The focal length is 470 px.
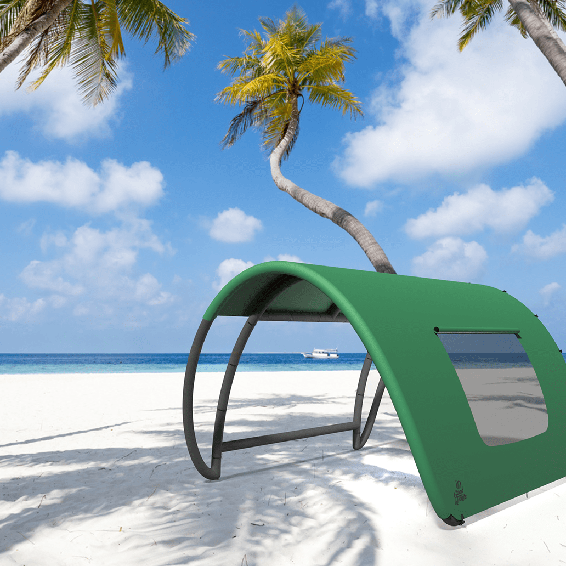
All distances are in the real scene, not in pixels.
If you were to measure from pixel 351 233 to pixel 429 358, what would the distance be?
17.9ft

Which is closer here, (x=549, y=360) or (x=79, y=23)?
(x=549, y=360)

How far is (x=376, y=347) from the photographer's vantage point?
2.76 m

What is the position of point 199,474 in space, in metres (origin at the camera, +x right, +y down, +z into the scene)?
(-0.83, 1.91, 4.83)

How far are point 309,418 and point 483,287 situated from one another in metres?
4.68

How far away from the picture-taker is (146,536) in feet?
10.9

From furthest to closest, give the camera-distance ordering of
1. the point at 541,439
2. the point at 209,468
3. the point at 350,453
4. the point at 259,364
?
the point at 259,364
the point at 350,453
the point at 209,468
the point at 541,439

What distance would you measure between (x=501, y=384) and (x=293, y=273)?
6.36 m

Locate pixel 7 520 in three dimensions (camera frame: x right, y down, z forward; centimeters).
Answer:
(-206, 178, 368)

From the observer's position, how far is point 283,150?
36.9 feet

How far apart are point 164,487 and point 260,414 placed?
4.67 meters

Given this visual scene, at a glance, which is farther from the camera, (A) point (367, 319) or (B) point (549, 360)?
(B) point (549, 360)

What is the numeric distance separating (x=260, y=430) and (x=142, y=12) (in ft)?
29.4

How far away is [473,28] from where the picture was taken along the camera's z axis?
42.1 feet

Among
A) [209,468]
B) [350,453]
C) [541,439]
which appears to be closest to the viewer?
[541,439]

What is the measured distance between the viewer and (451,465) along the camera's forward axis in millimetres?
2768

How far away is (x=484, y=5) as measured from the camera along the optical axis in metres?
12.3

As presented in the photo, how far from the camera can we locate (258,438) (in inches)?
189

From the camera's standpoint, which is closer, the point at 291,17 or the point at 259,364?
the point at 291,17

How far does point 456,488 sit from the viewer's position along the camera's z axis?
276cm

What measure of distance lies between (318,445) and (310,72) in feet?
28.9

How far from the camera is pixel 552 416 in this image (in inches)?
160

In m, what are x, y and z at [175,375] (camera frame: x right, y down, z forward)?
(-4.90, 4.20, 21.87)
